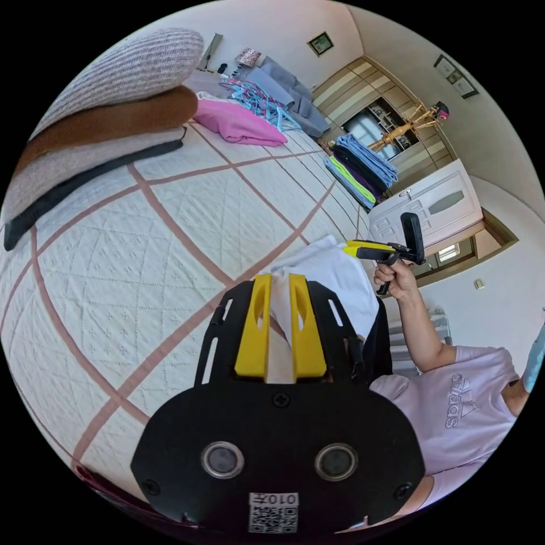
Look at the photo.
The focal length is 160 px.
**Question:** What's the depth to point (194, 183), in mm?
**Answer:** roughly 206 mm

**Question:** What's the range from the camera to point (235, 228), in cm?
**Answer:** roughly 22.5 cm

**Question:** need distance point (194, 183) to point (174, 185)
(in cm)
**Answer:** roughly 3.4 cm

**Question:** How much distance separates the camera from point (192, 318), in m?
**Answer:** roughly 0.153 m

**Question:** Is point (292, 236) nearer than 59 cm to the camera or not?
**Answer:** yes

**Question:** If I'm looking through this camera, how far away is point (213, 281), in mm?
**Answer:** roughly 181 mm

